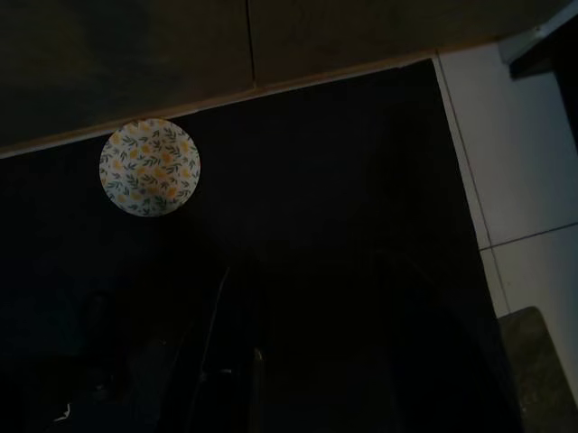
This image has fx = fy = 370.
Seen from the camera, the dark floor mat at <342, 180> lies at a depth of 71 centimeters.
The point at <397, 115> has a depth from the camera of 73 centimeters.
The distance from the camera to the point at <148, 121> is 70 centimeters.
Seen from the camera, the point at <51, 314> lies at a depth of 68 centimeters.
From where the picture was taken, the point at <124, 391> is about 67 centimeters away.
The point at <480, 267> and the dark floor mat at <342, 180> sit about 32 centimeters from each other.
